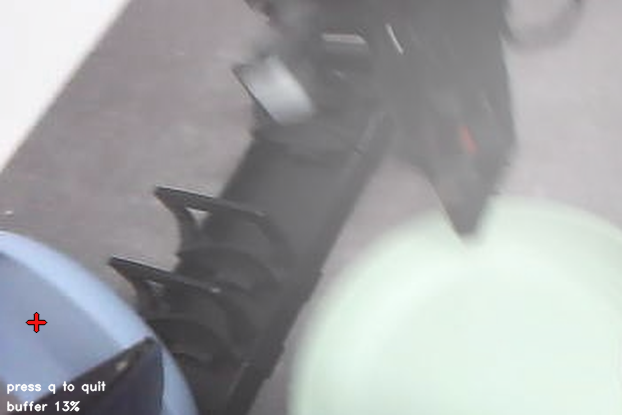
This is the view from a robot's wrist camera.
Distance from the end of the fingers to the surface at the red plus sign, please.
441mm
